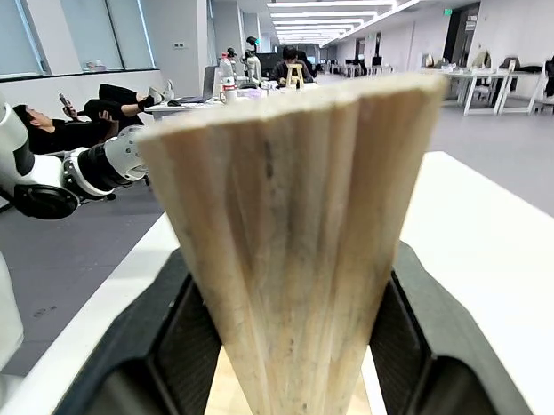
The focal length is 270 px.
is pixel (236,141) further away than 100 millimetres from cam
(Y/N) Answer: N
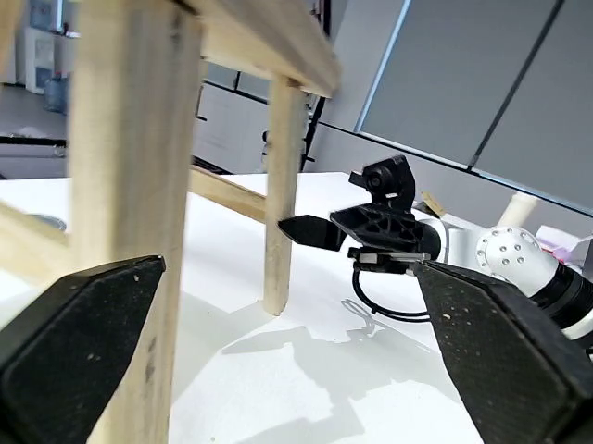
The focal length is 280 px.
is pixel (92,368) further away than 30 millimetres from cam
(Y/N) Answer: Y
